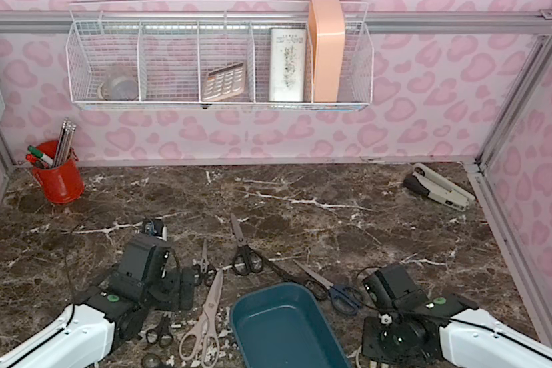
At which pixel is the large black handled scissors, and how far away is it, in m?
(247, 261), 1.047 m
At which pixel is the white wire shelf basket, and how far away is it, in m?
(254, 54), 0.904 m
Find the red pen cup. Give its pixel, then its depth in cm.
(63, 182), 113.4 cm
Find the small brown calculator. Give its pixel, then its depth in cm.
(229, 80), 96.3 cm
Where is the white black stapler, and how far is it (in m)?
(438, 187), 1.150 m
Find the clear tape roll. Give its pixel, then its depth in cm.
(116, 87), 94.7 cm
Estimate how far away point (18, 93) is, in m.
1.12
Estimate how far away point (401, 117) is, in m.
1.18
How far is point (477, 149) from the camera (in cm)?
125.0
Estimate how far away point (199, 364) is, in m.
0.91
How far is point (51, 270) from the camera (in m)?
1.04
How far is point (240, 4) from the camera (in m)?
0.97
